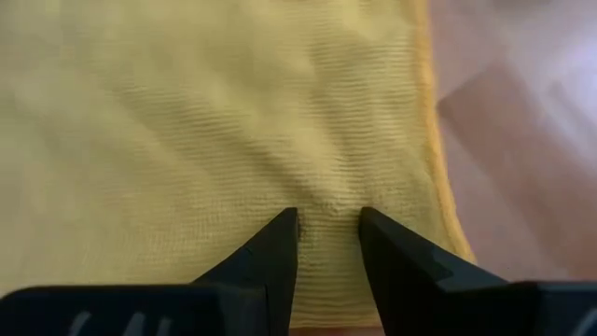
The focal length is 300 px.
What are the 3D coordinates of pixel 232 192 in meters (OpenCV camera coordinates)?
(-0.026, 0.009, 0.110)

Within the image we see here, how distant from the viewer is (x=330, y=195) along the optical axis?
106mm

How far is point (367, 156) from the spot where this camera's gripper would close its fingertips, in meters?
0.026

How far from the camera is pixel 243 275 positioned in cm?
6.0

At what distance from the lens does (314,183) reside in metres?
0.107

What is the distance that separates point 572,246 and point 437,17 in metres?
0.100

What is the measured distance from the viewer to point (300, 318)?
0.331 ft

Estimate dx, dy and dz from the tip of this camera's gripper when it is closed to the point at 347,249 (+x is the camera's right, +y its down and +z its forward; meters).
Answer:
(0.005, 0.009, -0.005)

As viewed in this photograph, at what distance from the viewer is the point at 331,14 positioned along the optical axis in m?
0.121

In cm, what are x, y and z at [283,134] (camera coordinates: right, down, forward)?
(-0.7, -1.2, 11.1)

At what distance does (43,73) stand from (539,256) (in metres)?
0.205

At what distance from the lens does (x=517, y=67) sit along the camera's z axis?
119mm

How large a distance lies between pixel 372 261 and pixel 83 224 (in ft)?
0.342

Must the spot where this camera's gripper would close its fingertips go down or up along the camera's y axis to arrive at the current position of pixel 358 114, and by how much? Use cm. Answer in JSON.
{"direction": "up", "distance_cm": 3.9}

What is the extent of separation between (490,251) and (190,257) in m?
0.106

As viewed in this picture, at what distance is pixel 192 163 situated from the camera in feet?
0.372

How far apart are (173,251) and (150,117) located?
2.06 inches

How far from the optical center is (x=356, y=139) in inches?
4.36

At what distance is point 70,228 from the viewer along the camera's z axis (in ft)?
0.362

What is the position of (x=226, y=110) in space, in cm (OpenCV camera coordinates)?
(-2.9, -2.2, 11.5)

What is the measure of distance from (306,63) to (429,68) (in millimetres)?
48

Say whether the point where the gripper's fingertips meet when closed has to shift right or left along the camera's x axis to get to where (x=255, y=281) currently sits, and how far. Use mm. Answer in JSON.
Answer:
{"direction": "left", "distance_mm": 20}
